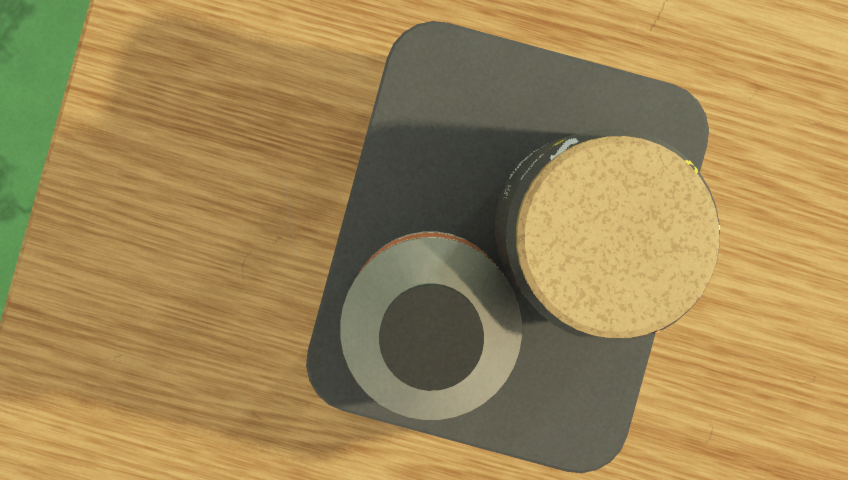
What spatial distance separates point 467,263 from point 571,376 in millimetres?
108

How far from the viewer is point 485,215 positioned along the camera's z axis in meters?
0.789

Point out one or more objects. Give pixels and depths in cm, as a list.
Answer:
- jar (608,233): 65.5 cm

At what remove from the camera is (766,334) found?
3.313 feet

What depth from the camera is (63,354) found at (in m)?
1.010

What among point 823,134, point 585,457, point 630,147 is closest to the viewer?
point 630,147

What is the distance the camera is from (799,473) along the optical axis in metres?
1.012

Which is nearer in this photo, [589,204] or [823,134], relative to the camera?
[589,204]

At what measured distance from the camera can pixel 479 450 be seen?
1.011 metres

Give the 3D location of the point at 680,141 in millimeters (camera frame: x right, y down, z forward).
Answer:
(86, -33, 789)

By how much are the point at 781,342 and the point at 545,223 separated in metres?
0.378

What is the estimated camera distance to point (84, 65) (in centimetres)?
100.6

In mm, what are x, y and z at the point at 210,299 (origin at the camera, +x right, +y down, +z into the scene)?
(-92, 26, 1009)

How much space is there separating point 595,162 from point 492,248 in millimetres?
140

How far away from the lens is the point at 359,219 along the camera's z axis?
2.590 feet

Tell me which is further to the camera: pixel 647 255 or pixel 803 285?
pixel 803 285

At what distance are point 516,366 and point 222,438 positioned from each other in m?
0.254

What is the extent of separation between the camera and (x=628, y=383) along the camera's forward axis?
31.14 inches
